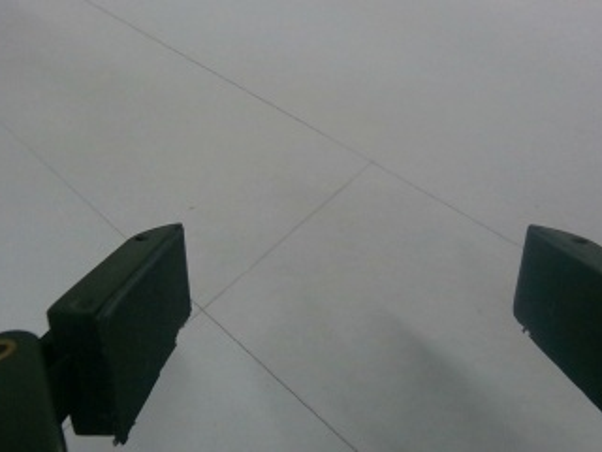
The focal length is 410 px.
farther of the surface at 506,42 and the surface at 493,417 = the surface at 506,42
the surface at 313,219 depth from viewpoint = 154 mm
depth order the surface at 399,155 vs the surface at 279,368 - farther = the surface at 399,155
